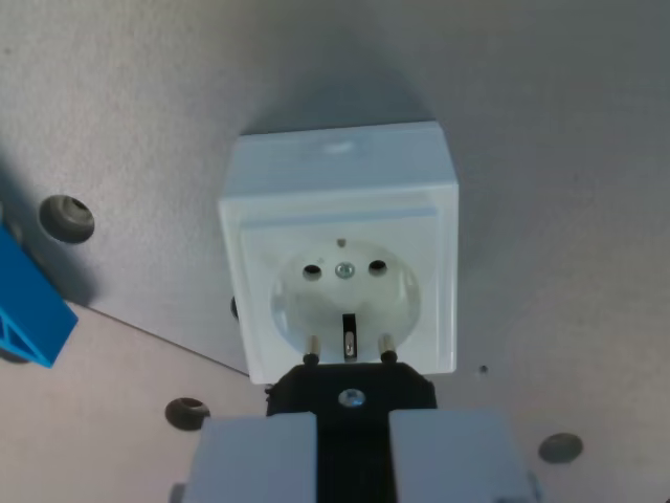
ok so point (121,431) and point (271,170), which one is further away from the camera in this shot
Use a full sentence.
Between point (121,431) and point (271,170), the object deeper in the scene is point (121,431).
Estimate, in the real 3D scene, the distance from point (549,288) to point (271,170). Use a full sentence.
Going straight from point (549,288) to point (271,170) covers 10.8 cm.
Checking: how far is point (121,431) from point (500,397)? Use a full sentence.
From point (121,431) to point (500,397) it is 14.9 cm.
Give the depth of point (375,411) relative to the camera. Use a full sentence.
From the viewpoint of this photo, point (375,411) is 11.3 cm away.
